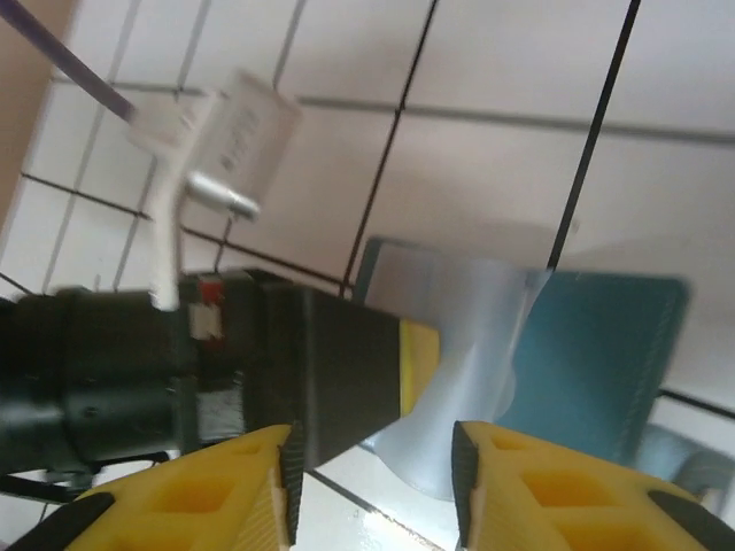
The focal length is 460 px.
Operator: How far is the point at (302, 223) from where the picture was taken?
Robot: Around 267 mm.
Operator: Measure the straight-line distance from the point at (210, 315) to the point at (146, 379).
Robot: roughly 30 mm
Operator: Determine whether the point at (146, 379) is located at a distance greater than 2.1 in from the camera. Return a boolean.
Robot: True
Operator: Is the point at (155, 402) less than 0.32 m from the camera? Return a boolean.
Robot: True
